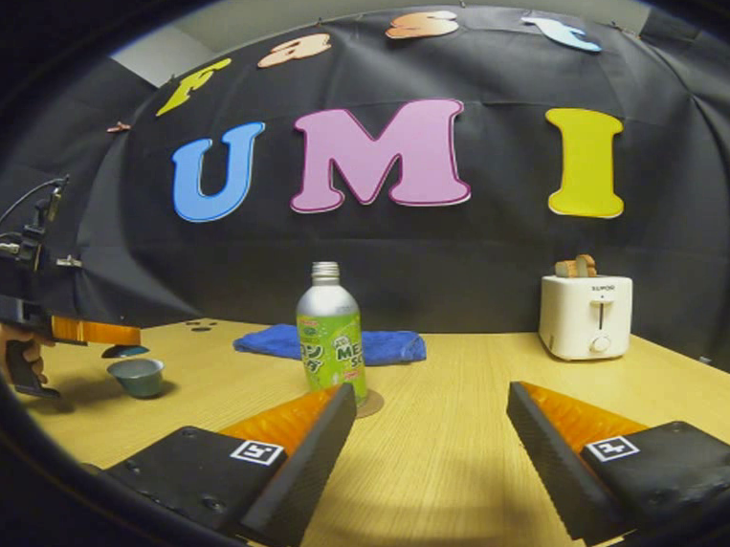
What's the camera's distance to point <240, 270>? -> 702 mm
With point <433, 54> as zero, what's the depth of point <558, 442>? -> -428 mm
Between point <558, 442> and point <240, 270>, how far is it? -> 734 mm
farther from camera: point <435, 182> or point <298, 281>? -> point <298, 281>
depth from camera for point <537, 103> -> 451 mm
